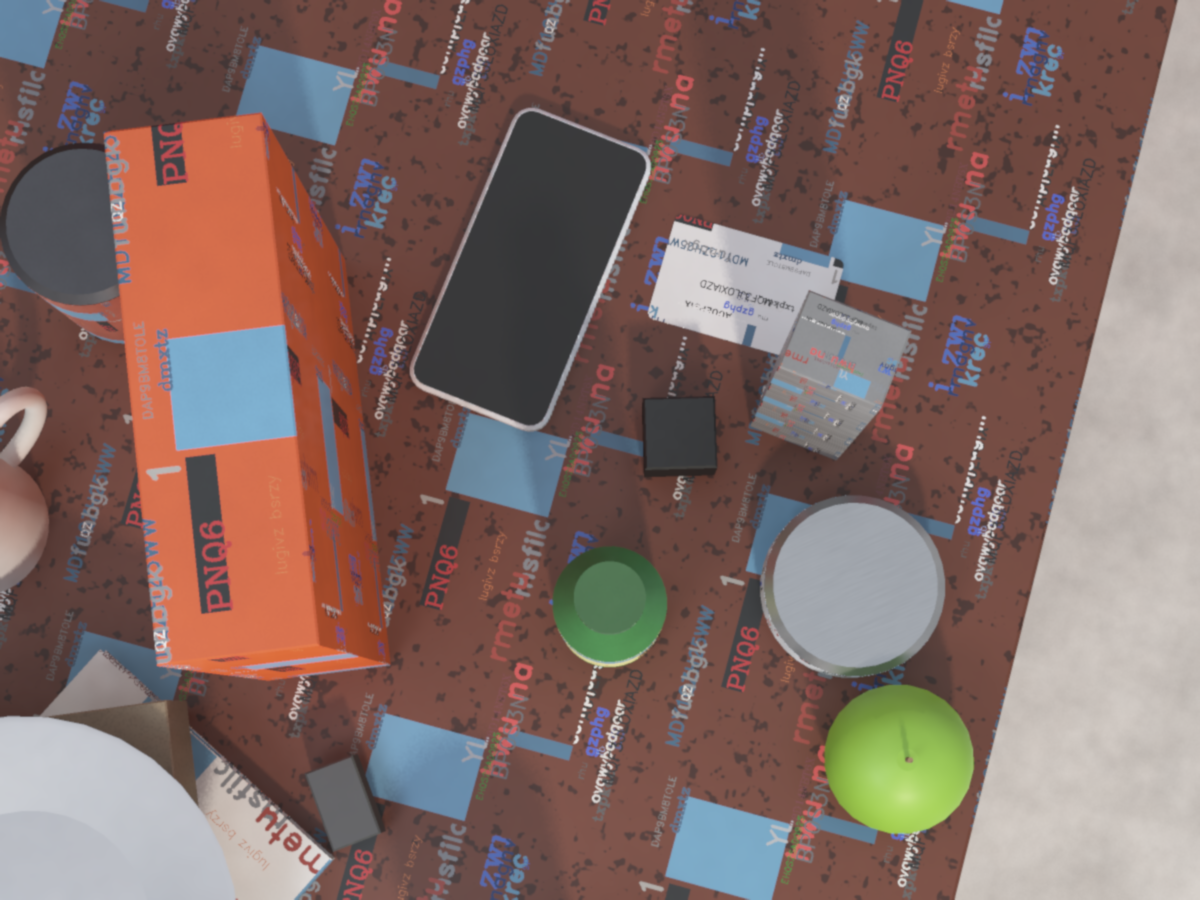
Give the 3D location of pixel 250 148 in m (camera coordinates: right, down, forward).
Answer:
(-0.130, -0.112, 0.841)

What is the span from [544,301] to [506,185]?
6.1 centimetres

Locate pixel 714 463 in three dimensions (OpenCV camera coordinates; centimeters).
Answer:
(5.4, 0.6, 106.2)

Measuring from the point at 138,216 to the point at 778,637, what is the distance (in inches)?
15.15

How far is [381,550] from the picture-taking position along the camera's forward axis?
3.584 feet

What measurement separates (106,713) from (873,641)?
353mm

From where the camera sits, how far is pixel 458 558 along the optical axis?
1.092 metres

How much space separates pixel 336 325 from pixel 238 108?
0.517 ft

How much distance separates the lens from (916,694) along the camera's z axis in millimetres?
1036

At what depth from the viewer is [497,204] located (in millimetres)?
1105

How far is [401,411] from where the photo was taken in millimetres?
1101

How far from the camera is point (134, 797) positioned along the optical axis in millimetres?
1001

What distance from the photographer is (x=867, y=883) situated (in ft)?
3.518

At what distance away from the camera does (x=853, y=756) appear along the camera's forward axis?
102.5 centimetres

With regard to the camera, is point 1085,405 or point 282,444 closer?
point 282,444

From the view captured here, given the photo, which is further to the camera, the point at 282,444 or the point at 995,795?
the point at 995,795

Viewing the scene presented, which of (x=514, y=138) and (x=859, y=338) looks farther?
(x=514, y=138)
